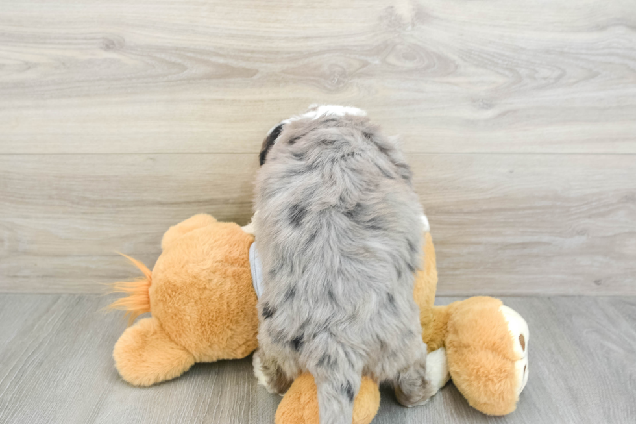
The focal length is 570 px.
(1) Which is nearer to the camera, would you say: the merle puppy at (337, 261) or the teddy bear? Reply in plain English.
Solution: It's the merle puppy.
(2) Which is nearer to the camera, would you say: pixel (594, 152) or pixel (267, 331)? Reply in plain English.
Solution: It's pixel (267, 331).
(3) So how far away from us is pixel (596, 150) in this picture? Reply in plain English.
Solution: The camera is 661 millimetres from pixel (596, 150).
(4) Depth of pixel (115, 23) from the viewer? Reply in plain English.
Solution: 617 millimetres, roughly.
(5) Checking: how far is pixel (115, 23) from the teddy bear at (226, 324)? Reply in plain English.
Solution: About 346 millimetres apart.
